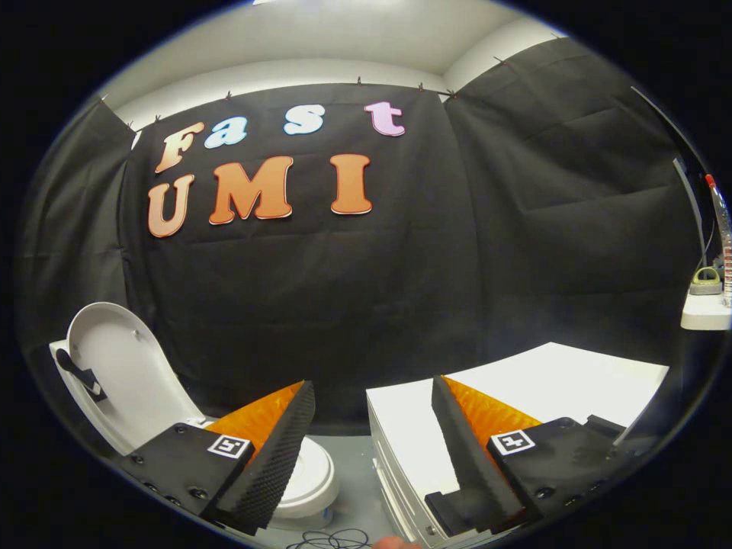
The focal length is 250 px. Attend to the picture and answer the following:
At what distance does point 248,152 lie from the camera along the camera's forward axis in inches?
41.77

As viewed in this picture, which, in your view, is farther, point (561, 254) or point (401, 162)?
point (401, 162)

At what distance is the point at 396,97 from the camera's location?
1.139 meters

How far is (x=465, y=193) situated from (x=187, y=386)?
6.954 feet

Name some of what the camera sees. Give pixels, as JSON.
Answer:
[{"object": "small white toilet", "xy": [310, 476]}, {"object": "small white shelf", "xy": [707, 312]}, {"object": "dark cable", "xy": [329, 540]}, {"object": "white cabinet", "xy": [566, 377]}]

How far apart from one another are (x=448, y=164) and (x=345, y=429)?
1837 millimetres

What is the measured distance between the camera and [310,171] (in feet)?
3.606

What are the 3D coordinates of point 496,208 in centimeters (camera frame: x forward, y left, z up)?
(101.7, -61.8, 36.6)

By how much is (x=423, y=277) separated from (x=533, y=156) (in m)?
0.862

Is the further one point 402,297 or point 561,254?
point 402,297

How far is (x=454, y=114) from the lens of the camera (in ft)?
3.645

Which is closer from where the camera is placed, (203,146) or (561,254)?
(561,254)

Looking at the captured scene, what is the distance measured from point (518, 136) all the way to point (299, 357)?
1645mm

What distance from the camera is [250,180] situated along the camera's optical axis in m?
1.071

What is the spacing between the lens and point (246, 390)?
111.2 cm

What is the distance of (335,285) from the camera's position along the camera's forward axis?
113.1 cm

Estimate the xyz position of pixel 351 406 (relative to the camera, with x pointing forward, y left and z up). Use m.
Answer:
(1.167, 0.084, -0.828)

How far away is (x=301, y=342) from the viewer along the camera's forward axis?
1.129 m
